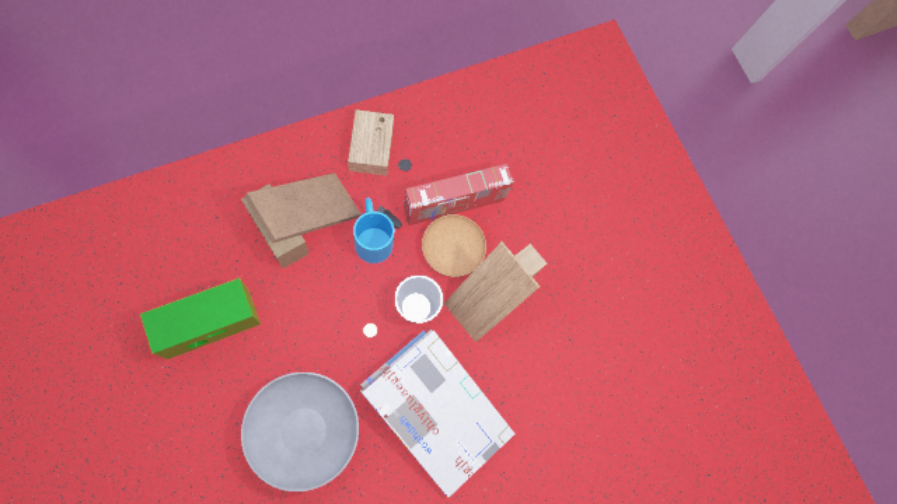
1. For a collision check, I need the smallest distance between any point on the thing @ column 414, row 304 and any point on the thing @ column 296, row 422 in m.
0.146
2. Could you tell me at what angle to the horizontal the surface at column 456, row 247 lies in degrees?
0
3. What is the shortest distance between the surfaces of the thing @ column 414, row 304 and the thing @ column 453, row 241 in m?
0.034
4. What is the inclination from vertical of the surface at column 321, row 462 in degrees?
56
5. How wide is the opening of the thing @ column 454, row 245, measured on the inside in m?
0.109
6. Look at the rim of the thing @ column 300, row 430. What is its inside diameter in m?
0.172
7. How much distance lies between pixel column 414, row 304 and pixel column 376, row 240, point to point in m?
0.132
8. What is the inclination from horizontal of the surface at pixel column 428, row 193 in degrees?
0
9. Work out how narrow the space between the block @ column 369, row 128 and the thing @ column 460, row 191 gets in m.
0.067
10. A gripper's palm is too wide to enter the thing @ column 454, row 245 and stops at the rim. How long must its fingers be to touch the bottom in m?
0.030
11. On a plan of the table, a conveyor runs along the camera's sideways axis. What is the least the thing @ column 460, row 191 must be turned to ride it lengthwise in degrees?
17
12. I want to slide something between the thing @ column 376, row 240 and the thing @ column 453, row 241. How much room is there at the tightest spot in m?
0.050
